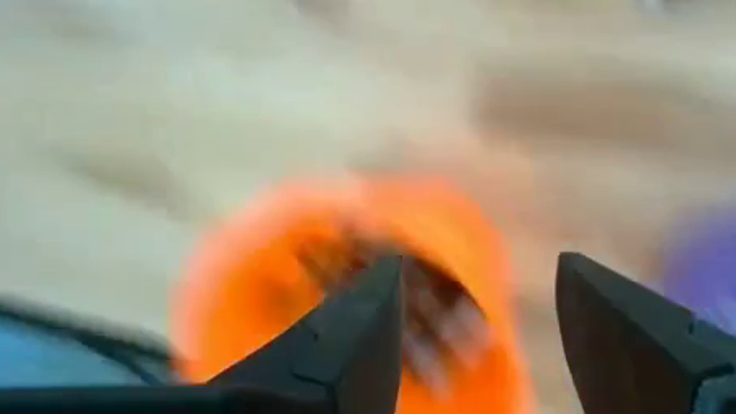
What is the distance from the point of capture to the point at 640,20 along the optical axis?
24.1 cm

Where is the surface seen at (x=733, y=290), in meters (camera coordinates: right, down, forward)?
(0.194, 0.045, 0.260)

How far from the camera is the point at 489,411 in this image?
244mm

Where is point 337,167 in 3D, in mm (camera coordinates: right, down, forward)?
(-17, -24, 323)

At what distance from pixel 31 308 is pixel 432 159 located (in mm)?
352

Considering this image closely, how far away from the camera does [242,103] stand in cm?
33.5

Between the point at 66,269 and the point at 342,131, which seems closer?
the point at 342,131

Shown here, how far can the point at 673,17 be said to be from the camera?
0.772 feet

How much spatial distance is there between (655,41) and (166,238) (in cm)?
32.8

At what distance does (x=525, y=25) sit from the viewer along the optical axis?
0.262 meters

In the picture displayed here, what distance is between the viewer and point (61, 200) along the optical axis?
1.351 feet

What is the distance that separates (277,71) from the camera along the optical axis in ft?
1.050

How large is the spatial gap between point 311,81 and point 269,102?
0.032 metres

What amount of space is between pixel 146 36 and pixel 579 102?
0.870ft

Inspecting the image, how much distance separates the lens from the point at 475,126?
286 millimetres

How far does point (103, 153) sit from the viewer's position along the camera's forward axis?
38.5 centimetres

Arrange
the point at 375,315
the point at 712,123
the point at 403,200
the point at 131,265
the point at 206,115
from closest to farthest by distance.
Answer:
the point at 375,315 < the point at 712,123 < the point at 403,200 < the point at 206,115 < the point at 131,265

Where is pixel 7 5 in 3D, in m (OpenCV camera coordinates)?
(-0.237, -0.134, 0.380)

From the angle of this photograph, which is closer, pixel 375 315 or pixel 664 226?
pixel 375 315

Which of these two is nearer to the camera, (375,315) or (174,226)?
(375,315)

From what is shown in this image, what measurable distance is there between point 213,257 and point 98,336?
0.133 metres

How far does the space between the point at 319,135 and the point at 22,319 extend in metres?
0.311

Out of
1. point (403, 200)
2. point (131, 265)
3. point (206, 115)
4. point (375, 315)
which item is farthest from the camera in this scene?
point (131, 265)
